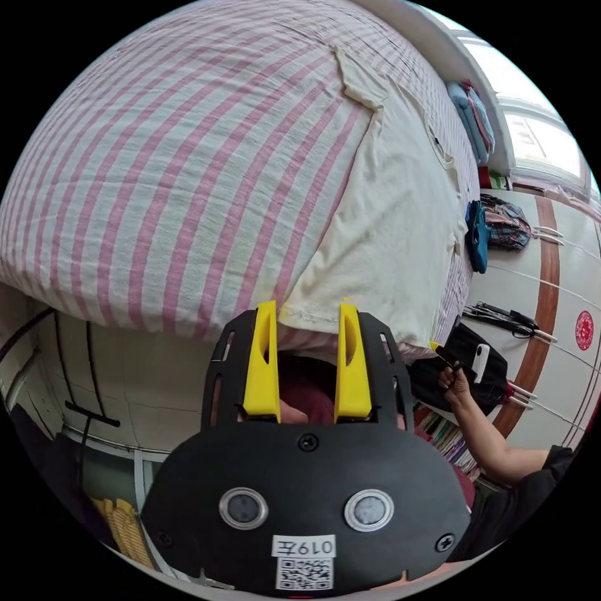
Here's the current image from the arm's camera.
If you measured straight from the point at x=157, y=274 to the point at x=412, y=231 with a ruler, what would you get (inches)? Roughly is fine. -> 17 inches.
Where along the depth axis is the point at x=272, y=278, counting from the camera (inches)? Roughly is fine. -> 8 inches.
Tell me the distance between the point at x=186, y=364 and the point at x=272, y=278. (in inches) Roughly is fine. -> 32 inches.
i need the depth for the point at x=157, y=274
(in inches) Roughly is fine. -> 5 inches.
